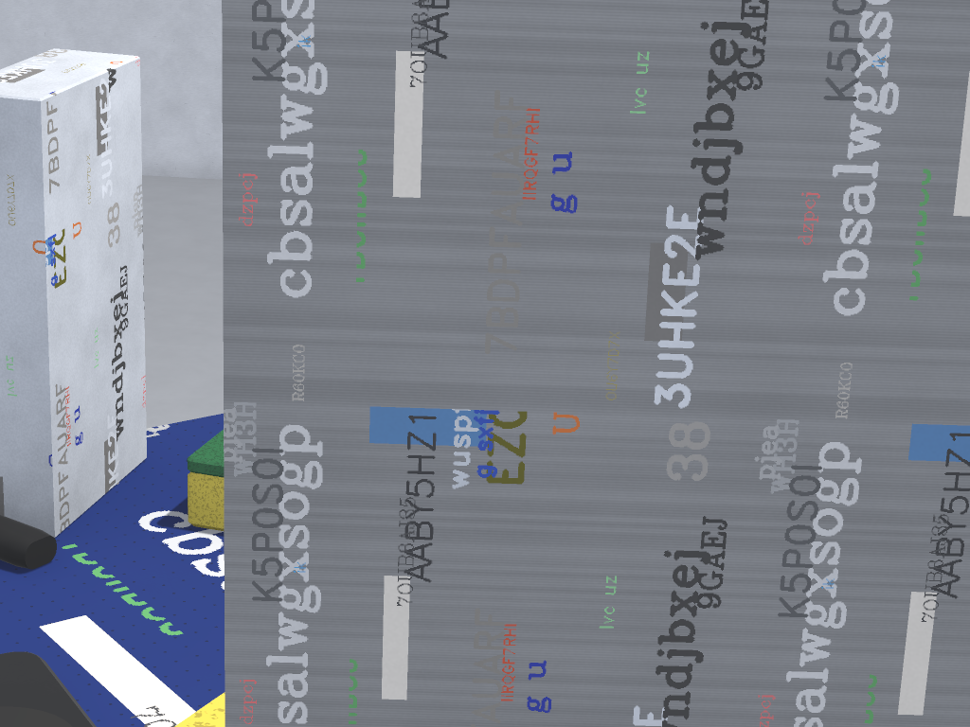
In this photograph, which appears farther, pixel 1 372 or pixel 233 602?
pixel 1 372

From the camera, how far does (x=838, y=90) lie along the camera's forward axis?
0.403 meters

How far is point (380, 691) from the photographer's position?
444mm

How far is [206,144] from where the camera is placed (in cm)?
418.6

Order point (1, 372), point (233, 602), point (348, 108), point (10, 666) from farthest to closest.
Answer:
point (1, 372) > point (10, 666) > point (233, 602) > point (348, 108)

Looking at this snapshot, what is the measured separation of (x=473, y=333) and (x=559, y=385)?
20 mm

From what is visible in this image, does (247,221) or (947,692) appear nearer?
(247,221)

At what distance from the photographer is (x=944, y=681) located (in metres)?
0.444

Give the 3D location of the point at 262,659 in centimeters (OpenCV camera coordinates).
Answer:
(-4.6, 6.1, 44.2)

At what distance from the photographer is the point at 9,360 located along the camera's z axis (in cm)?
80.6

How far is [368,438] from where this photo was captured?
426 millimetres

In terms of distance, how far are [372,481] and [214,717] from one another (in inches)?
9.03

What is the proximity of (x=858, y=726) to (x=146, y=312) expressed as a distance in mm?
3012

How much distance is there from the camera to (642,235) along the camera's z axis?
41.2cm

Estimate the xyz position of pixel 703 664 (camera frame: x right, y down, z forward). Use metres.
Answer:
(0.045, 0.063, 0.443)

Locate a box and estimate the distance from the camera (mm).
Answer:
(70, 283), 812 mm

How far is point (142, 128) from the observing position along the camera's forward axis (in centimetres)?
418.5

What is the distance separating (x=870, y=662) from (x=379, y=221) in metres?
0.138
